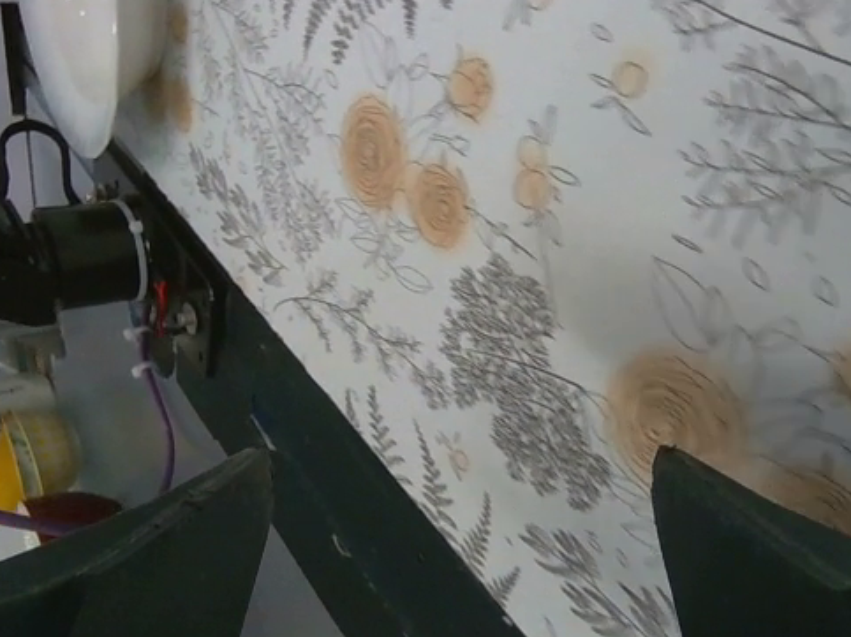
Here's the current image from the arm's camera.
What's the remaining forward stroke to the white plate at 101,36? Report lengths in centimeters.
Roughly 24.7 cm.
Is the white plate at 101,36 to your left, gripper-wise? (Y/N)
Y.
